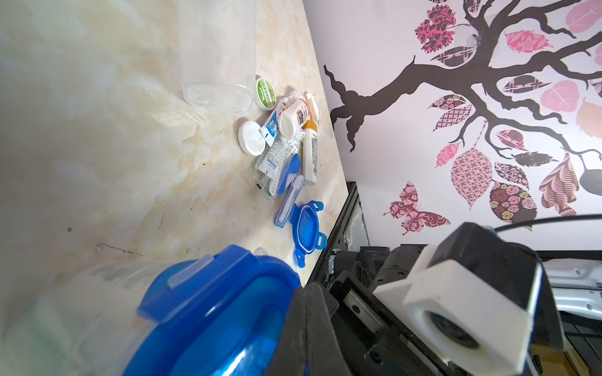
| the blue lid at <310, 239> from gripper fingertips (inches) | 12.8 |
